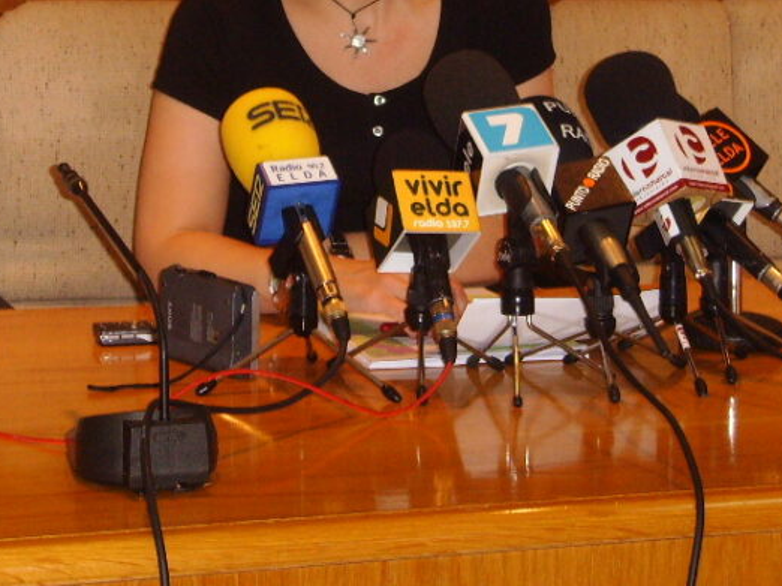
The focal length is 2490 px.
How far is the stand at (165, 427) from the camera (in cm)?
194.0
